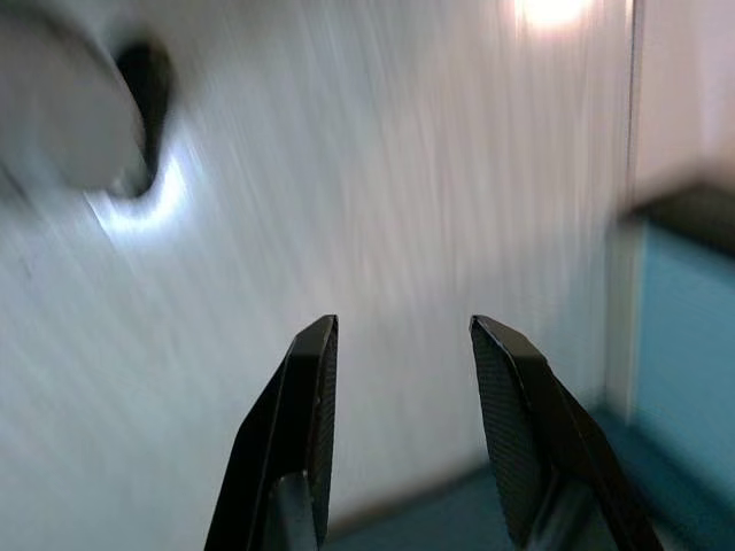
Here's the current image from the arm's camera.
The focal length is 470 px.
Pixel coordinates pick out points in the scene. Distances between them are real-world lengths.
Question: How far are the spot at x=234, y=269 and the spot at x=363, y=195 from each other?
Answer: 0.207 meters

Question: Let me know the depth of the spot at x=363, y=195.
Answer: 0.629 meters

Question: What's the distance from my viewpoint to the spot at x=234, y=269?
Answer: 0.651 meters

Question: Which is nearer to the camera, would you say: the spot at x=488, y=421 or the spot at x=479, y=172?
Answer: the spot at x=488, y=421

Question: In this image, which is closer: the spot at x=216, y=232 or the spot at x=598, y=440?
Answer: the spot at x=598, y=440

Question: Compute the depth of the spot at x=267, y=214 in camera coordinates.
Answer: 0.621 meters

